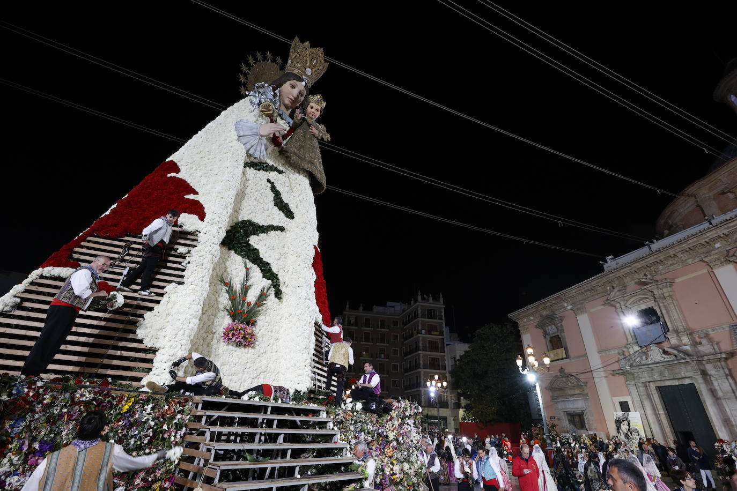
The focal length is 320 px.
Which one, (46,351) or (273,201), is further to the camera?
(273,201)

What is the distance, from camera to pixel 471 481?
1009 centimetres

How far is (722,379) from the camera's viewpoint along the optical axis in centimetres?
1412

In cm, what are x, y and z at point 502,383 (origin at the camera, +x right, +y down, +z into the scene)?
(1078, 1108, 2538)

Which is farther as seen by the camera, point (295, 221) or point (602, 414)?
point (602, 414)

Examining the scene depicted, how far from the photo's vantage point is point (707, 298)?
596 inches

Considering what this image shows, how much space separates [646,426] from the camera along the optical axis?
16.0 meters

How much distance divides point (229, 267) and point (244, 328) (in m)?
1.78

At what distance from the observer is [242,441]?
4891 millimetres

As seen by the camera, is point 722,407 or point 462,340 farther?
point 462,340

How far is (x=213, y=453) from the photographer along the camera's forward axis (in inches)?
144

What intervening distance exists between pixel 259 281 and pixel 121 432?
5.33 metres

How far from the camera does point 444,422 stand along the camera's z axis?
39062mm

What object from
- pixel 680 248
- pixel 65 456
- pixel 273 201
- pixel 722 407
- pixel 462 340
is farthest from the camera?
pixel 462 340

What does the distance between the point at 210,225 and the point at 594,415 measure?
22.5 metres

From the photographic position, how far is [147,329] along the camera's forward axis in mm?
6434

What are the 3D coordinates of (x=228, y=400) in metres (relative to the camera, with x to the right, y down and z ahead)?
(-2.02, 2.24, 4.58)

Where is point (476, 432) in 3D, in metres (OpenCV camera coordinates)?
(8.90, 15.40, 26.06)

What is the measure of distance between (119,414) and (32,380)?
1.00 meters

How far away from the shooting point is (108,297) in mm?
6129

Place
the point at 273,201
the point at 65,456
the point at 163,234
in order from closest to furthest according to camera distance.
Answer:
1. the point at 65,456
2. the point at 163,234
3. the point at 273,201

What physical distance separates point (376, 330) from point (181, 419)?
1797 inches

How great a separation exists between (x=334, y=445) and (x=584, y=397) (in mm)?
20473
